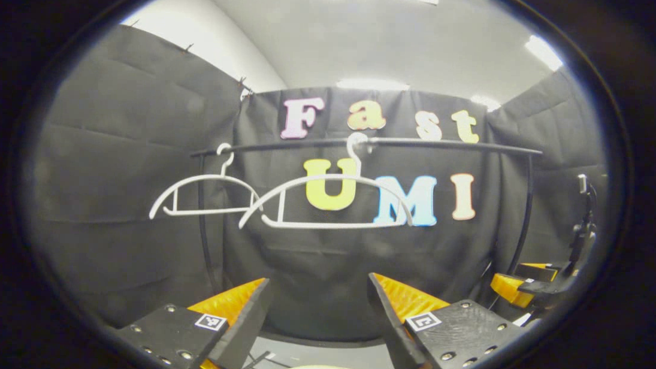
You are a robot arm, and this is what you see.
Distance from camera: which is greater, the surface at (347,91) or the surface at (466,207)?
The surface at (347,91) is further.

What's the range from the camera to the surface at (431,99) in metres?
The camera is 0.962m from the surface at (431,99).

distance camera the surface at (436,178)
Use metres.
About 0.907m from the camera.

